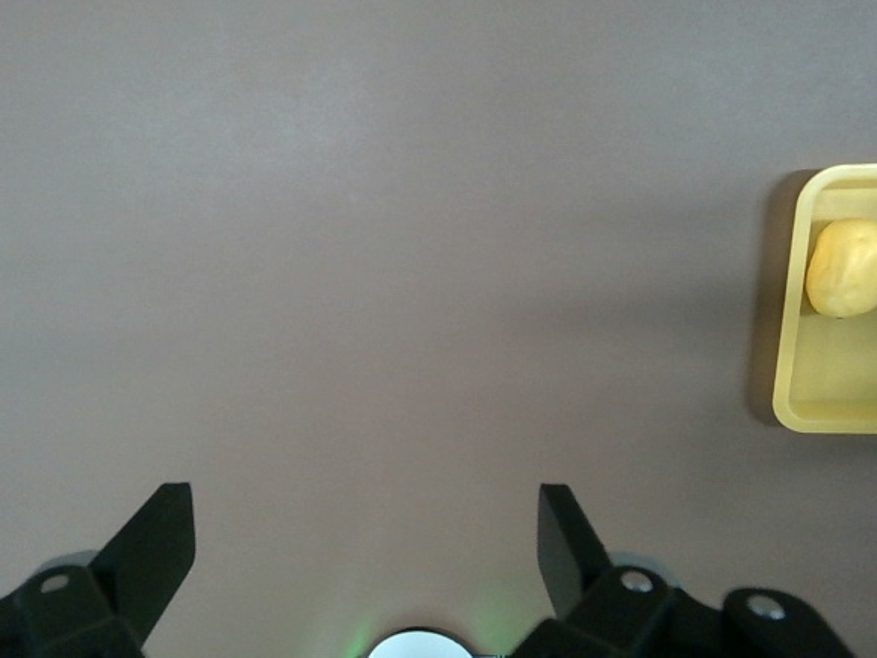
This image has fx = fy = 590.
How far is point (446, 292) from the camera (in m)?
0.614
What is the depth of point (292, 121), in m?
0.589
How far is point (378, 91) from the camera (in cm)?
57.4
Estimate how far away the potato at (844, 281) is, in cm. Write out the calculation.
True size: about 9.0 cm
Endpoints: (844, 220), (844, 316)
Apparent size = 316 - 220 = 96 px
Depth = focal length * true size / apparent size = 590 * 9.0 / 96 = 55.3 cm
